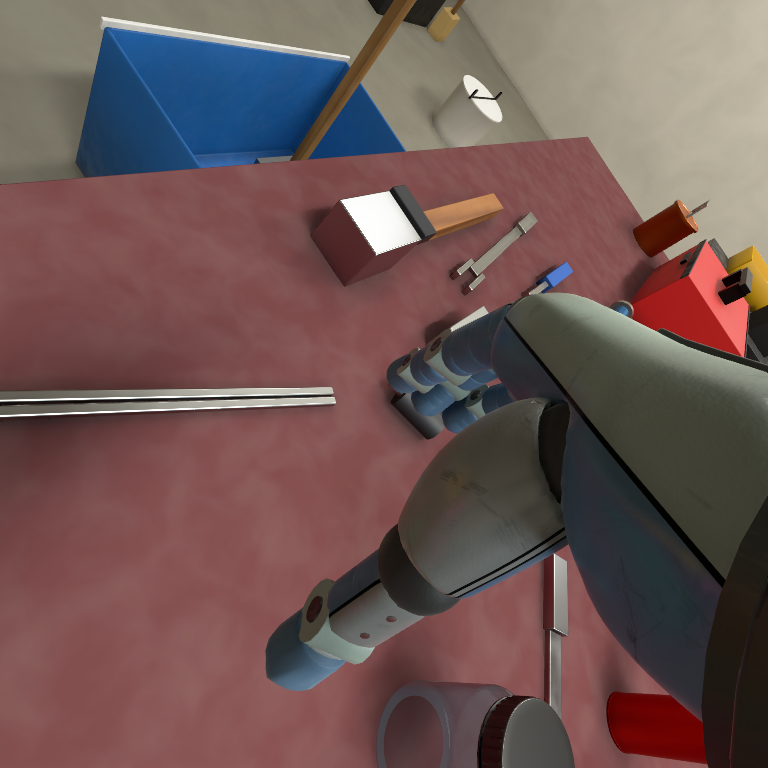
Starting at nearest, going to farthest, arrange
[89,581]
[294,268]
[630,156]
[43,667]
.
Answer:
[43,667], [89,581], [294,268], [630,156]

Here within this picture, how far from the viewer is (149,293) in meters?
0.43

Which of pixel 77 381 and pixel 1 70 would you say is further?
pixel 1 70

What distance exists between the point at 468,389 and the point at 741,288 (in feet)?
4.23

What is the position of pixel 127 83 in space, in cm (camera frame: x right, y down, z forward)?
(-57.9, -67.8, 108.3)

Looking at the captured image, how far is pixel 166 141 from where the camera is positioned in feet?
3.56

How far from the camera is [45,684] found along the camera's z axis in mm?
286

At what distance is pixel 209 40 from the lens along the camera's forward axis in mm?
1249

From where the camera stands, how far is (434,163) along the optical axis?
86.9 centimetres

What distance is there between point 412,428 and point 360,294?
0.590 feet

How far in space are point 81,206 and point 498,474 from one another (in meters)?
0.48

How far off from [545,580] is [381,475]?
0.26m

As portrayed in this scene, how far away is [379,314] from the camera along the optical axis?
0.61m

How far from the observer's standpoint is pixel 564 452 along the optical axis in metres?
0.07

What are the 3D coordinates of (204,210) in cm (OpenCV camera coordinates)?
(-18.8, -18.2, 50.3)

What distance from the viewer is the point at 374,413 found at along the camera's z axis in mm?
534

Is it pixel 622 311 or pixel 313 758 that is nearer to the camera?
pixel 313 758

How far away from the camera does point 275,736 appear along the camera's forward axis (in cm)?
34.8

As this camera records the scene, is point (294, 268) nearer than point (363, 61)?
Yes

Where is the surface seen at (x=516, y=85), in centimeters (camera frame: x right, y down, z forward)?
(116.5, -262.6, 422.5)

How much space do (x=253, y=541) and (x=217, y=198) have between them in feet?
1.18

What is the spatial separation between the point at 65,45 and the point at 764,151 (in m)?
4.29

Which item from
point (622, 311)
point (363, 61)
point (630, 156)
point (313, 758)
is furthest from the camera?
point (630, 156)
